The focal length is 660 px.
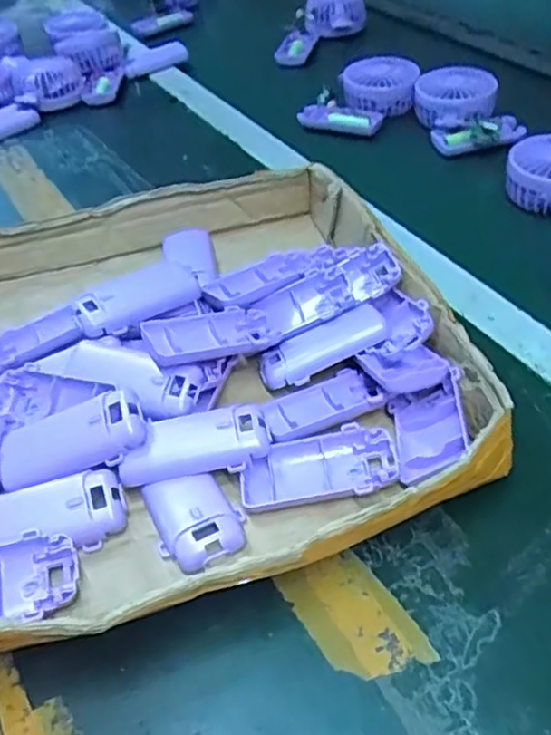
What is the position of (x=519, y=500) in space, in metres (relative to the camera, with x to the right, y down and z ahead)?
(0.149, 0.081, 0.399)

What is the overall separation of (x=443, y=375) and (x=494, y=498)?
0.082 meters

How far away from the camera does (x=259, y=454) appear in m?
0.406

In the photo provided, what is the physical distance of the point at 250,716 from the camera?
320 millimetres

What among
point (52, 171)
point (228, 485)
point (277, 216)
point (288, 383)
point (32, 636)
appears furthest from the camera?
point (52, 171)

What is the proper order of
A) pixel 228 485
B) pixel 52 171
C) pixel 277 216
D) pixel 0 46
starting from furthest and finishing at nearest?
pixel 0 46 → pixel 52 171 → pixel 277 216 → pixel 228 485

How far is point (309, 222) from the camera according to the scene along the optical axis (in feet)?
2.056

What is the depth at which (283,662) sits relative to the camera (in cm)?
34.0

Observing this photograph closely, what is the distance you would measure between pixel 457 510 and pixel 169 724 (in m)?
0.201

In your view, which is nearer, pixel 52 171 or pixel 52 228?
pixel 52 228

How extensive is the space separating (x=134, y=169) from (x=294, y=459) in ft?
1.720

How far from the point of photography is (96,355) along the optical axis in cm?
46.3

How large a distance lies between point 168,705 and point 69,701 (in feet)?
0.169

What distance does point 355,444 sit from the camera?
41.0 centimetres

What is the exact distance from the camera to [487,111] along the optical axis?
74.9 centimetres

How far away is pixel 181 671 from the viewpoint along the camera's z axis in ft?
1.112

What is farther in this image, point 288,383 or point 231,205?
point 231,205

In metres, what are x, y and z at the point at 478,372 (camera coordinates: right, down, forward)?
(0.123, 0.003, 0.400)

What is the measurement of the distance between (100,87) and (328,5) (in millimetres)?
368

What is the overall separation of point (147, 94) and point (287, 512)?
2.428ft

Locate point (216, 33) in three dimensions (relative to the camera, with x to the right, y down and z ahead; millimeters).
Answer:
(-111, -622, 1261)

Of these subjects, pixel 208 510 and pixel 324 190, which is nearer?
pixel 208 510

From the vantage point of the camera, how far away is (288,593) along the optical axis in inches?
14.37
